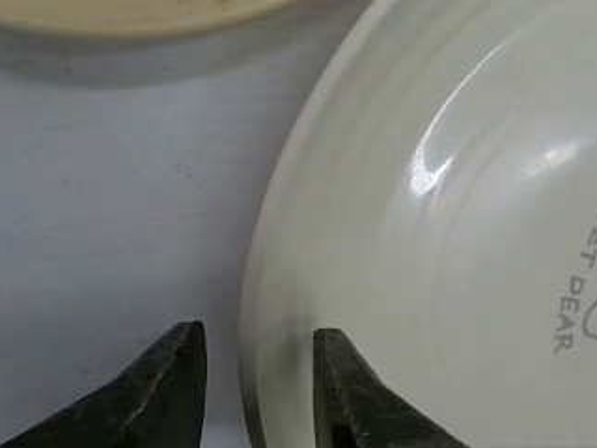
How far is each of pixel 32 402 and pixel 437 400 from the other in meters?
0.094

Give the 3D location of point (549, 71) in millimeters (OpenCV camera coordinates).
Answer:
(52, -31, 155)

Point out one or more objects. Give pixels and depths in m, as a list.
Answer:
- plain cream plate [596,142]: 0.162 m

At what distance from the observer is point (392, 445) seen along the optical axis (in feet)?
0.277

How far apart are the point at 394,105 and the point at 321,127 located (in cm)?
1.6

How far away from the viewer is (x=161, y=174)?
14.9cm

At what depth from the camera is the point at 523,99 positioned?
0.156 m

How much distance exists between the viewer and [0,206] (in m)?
0.147

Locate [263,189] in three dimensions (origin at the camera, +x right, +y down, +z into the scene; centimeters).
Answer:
(-0.7, -0.7, 15.3)

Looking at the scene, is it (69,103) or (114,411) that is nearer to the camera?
(114,411)

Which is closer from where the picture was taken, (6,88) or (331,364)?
(331,364)

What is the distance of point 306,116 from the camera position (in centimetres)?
14.4

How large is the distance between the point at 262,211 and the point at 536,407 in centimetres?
8.7

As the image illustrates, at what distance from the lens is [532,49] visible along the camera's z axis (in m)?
0.153

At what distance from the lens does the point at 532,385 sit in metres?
0.178

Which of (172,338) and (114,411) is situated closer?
(114,411)

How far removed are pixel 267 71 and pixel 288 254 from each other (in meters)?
0.037

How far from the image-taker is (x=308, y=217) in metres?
0.151
